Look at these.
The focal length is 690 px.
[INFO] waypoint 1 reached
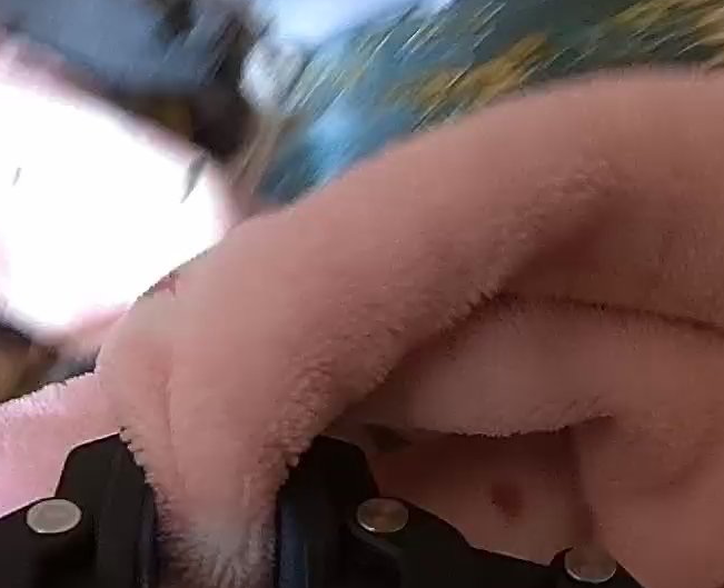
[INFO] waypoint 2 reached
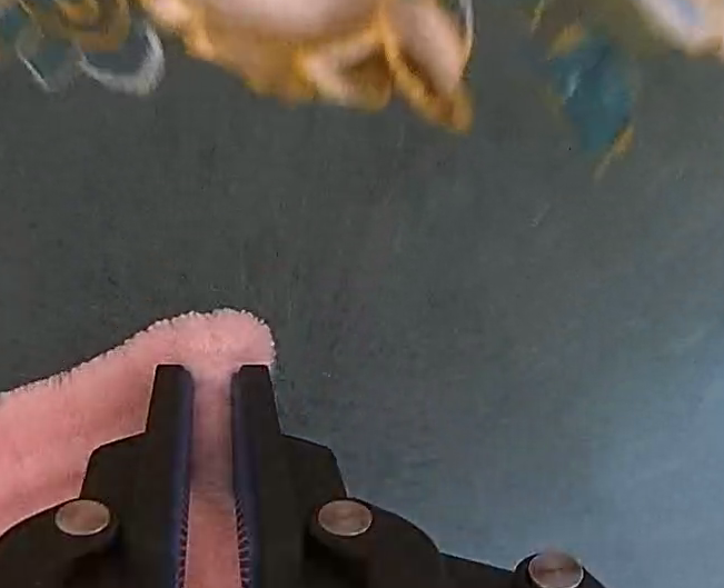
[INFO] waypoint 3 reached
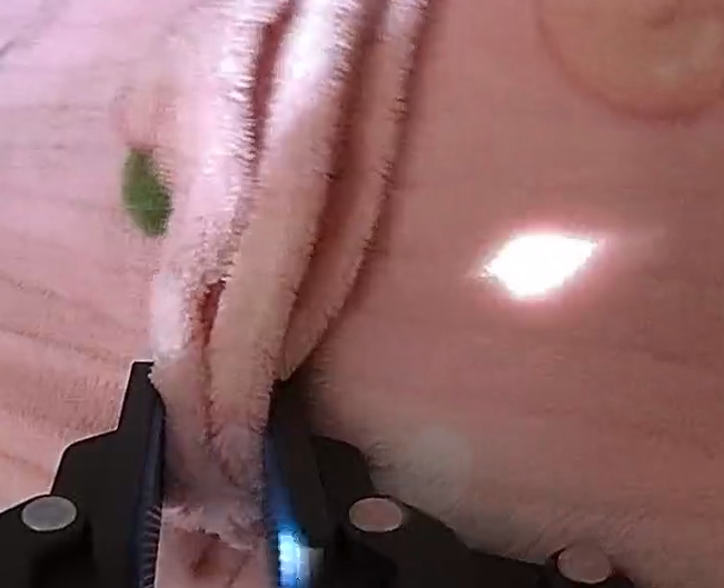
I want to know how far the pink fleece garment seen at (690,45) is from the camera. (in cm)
About 10.7 cm.

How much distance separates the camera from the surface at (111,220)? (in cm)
About 14.1 cm.

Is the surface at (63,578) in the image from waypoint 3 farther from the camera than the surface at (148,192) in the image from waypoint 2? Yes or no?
No.

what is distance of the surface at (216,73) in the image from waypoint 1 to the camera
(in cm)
About 49.3 cm.

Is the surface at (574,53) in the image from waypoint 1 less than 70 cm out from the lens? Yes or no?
Yes.

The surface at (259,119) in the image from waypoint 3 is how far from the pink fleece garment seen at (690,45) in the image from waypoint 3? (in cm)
About 8.0 cm.

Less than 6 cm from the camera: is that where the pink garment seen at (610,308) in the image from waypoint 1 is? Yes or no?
No.

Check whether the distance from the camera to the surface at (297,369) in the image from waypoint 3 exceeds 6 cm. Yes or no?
Yes.

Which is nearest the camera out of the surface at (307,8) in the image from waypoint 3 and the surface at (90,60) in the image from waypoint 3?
The surface at (307,8) in the image from waypoint 3.

